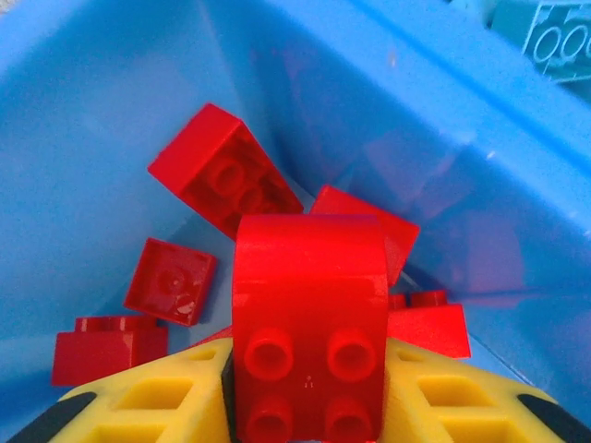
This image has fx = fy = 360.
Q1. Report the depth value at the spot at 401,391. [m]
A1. 0.064 m

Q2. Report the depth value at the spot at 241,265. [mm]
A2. 72 mm

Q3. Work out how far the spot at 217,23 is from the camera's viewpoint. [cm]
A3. 9.8 cm

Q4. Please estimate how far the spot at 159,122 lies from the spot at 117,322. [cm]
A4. 8.1 cm

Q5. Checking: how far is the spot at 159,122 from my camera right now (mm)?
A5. 114 mm

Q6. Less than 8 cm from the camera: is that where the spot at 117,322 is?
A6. no

